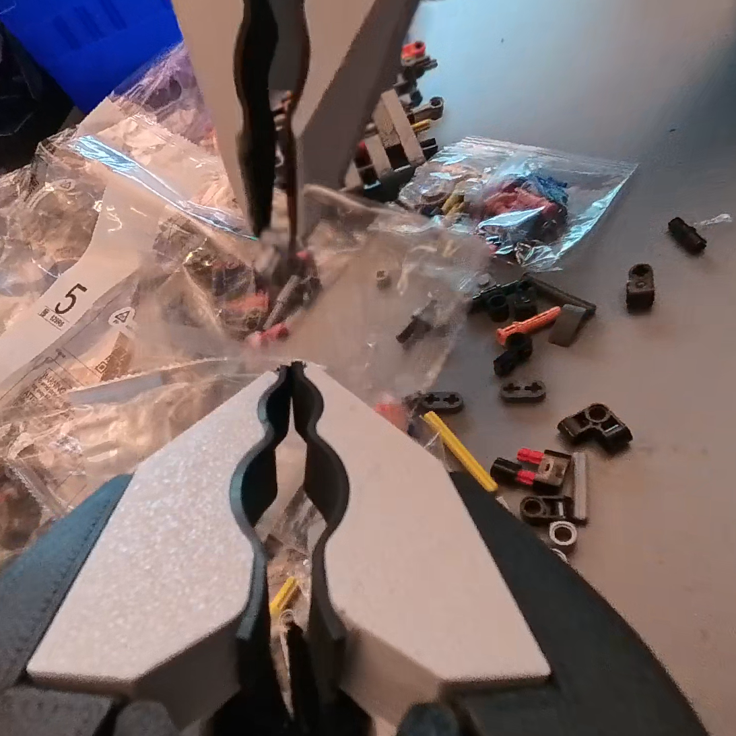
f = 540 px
closest between pixel (365,687) and pixel (183,460):
Pixel (365,687)
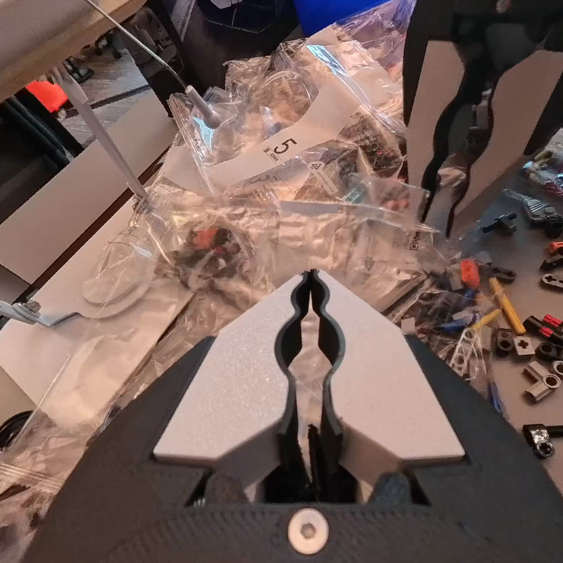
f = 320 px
closest between pixel (255,369) and pixel (147,176):
Pixel (255,369)
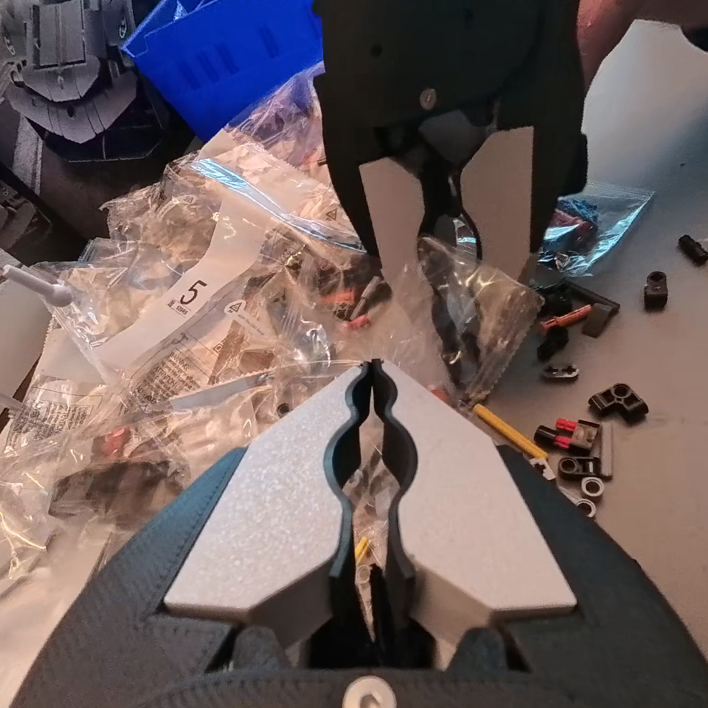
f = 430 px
closest between pixel (527,185) and pixel (523,540):
Pixel (523,540)
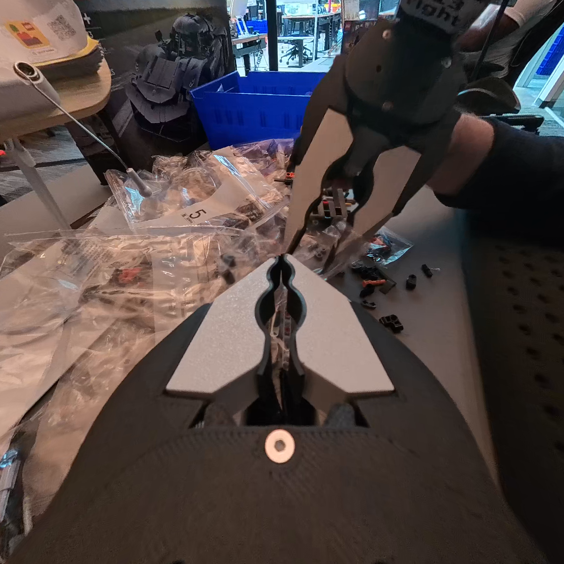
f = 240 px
closest between pixel (247,139) and pixel (249,229):
Pixel (249,229)
